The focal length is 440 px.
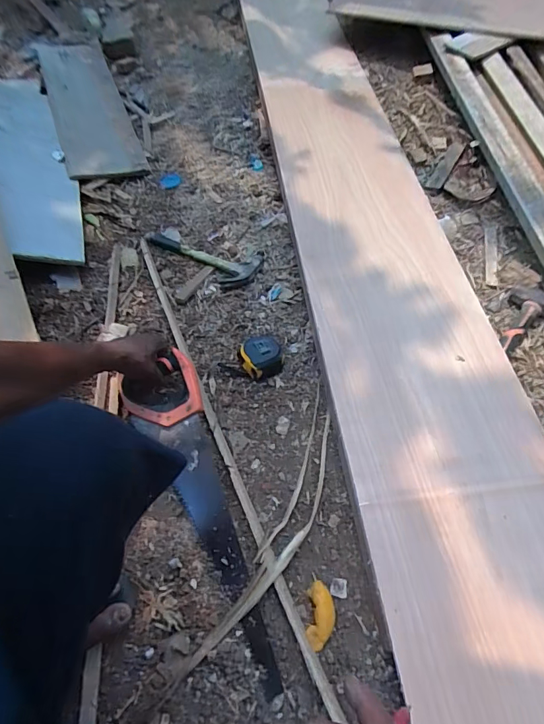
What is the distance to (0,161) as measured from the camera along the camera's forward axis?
110.8 centimetres

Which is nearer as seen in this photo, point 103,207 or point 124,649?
point 124,649

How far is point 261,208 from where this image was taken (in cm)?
111.8

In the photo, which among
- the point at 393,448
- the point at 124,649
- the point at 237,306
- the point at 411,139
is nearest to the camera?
the point at 124,649

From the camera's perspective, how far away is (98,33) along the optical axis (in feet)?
5.533

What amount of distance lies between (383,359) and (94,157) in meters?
0.997

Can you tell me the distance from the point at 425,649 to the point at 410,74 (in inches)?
57.61

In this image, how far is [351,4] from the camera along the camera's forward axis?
1.403 metres

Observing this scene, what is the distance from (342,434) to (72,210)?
33.38 inches

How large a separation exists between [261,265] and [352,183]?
0.309 metres

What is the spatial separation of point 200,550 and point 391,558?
0.273 metres

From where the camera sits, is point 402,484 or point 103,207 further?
point 103,207

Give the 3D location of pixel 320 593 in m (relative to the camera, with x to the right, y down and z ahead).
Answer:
(0.068, 0.324, 0.620)

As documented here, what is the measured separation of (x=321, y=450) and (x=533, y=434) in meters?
0.355

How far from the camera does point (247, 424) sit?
0.768m

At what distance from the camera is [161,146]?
1267 millimetres

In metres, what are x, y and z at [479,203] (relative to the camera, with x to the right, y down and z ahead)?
(0.503, -0.385, 1.074)

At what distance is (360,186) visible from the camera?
105.3 centimetres

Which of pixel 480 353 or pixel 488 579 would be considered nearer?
pixel 488 579

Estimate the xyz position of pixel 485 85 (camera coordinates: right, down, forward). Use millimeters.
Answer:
(572, -742, 1186)

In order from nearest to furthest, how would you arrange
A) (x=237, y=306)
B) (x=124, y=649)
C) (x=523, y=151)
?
(x=124, y=649)
(x=237, y=306)
(x=523, y=151)

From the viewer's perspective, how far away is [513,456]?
0.702 metres

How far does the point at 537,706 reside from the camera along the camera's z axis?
1.685ft
